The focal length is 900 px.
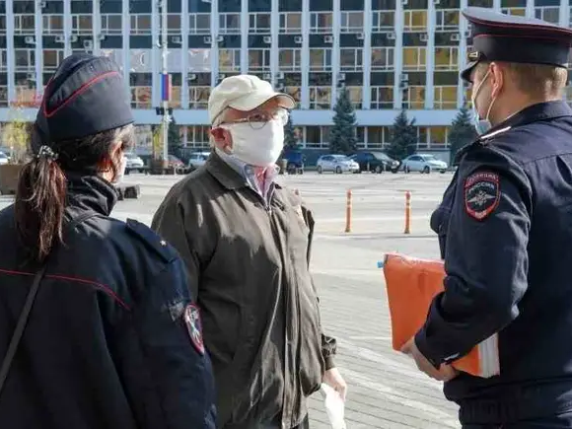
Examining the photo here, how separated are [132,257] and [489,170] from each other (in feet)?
3.14

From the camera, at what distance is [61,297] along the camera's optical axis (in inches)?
80.3

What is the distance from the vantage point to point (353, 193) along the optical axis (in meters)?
34.2

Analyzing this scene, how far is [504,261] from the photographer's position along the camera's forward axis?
227 centimetres

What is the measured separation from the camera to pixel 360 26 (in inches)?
2915

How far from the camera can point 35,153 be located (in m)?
2.16

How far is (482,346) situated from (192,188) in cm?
139

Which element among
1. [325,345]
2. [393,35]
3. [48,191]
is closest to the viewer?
[48,191]

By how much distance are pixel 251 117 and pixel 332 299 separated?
274 inches

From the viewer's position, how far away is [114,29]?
76.2 metres

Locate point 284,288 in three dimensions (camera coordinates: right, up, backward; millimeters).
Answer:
(-6, -280, -3387)

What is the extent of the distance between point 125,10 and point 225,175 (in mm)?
74983

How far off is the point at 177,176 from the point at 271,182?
4916 cm

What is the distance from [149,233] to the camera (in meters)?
2.15

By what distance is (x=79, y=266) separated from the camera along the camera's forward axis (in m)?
2.05

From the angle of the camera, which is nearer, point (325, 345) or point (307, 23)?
point (325, 345)

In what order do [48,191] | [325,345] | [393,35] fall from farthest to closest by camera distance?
1. [393,35]
2. [325,345]
3. [48,191]

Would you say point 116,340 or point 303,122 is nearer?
point 116,340

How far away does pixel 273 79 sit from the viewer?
2931 inches

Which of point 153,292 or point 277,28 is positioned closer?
point 153,292

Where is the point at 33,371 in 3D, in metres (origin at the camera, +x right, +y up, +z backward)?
(-0.58, -0.36, -2.07)

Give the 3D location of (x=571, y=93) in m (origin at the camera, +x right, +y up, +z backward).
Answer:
(22.58, 9.59, -70.71)

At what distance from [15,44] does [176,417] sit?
260 feet
